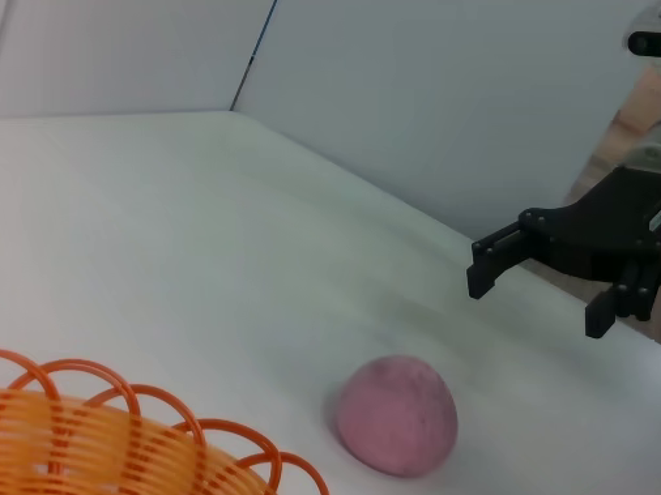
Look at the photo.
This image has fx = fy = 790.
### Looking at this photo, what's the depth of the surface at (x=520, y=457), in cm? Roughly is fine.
~48 centimetres

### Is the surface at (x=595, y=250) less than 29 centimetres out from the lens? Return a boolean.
false

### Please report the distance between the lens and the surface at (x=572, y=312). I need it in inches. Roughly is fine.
~31 inches

